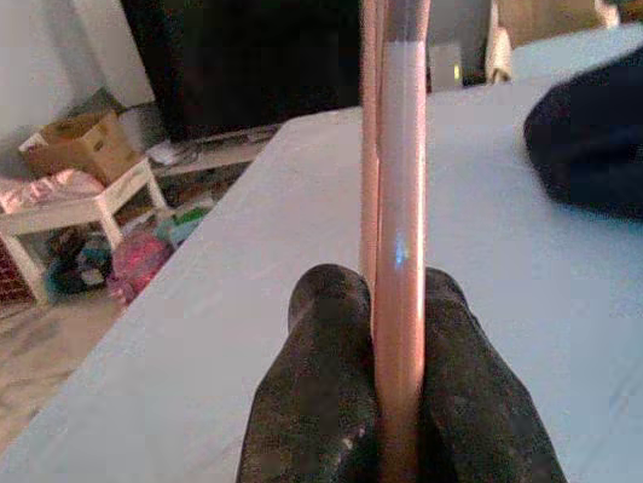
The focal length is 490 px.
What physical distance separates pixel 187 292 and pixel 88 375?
8.9 centimetres

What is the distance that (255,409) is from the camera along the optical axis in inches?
2.42

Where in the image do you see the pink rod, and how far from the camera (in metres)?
[397, 153], 0.067 metres

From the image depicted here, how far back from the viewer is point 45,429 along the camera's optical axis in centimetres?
25.2

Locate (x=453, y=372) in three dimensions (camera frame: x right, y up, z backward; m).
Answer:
(0.017, -0.016, -0.060)

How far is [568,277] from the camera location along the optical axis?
275 millimetres

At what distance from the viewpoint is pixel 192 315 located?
324 mm

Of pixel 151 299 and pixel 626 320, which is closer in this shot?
pixel 626 320

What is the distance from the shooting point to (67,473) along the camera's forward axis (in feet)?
0.732

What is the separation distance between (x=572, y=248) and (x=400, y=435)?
281 mm

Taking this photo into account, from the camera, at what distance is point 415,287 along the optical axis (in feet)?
0.209

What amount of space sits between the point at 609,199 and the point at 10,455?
373mm

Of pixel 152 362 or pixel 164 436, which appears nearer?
pixel 164 436

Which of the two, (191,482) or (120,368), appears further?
(120,368)

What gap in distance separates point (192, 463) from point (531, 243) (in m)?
0.237

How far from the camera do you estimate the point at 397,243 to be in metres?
0.065

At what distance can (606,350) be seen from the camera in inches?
8.70

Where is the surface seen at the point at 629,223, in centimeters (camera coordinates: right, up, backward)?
(19.9, 1.2, -31.0)
